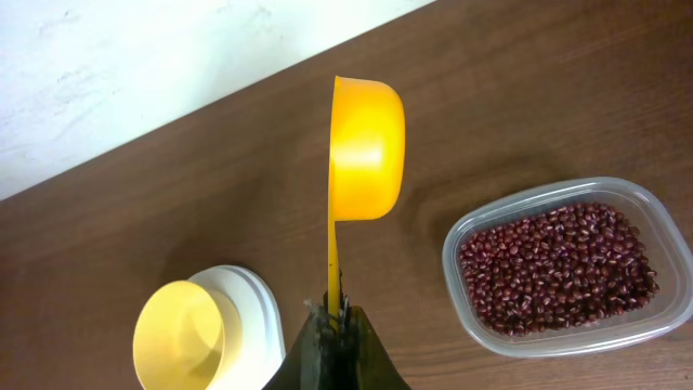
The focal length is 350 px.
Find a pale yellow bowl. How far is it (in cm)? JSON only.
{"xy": [188, 329], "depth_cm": 40.3}
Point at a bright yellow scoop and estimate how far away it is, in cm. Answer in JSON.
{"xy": [366, 133], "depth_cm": 10.9}
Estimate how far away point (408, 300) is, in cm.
36.5
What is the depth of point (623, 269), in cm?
27.2
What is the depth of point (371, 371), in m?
0.06
